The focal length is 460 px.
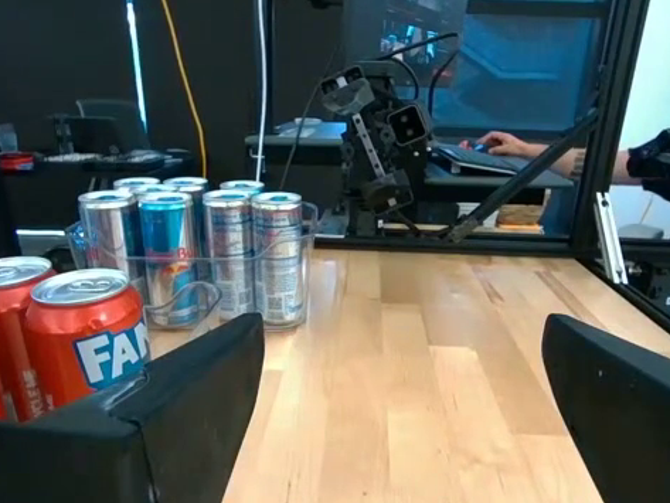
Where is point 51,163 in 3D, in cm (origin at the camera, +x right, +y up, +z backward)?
(-126.2, 39.2, -208.3)

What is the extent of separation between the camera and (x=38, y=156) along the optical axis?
2175mm

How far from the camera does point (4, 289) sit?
0.958ft

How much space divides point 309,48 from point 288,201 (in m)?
2.230

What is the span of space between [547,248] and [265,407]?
22.51 inches

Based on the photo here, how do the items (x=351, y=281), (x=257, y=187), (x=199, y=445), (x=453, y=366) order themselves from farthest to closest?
(x=351, y=281) → (x=257, y=187) → (x=453, y=366) → (x=199, y=445)

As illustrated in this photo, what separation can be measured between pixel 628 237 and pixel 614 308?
0.293 metres

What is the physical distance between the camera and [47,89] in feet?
8.921

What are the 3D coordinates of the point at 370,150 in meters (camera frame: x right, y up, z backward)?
(0.045, 0.126, -0.577)

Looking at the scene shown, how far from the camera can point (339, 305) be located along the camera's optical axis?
1.831 ft

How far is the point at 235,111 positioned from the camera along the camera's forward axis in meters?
2.647

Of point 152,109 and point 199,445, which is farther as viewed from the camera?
point 152,109

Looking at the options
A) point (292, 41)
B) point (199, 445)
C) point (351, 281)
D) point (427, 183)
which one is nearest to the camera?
point (199, 445)

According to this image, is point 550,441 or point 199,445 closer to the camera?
point 199,445

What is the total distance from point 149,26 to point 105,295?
276.5 centimetres

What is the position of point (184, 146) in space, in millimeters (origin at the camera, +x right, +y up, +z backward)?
(-887, 622, -2758)

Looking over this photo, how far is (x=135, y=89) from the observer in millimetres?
2675

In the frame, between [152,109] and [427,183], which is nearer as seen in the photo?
[427,183]

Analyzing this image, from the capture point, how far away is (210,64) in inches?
101.70

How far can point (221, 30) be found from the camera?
2.524 metres

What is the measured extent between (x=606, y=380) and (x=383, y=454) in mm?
276

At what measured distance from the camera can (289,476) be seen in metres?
0.306
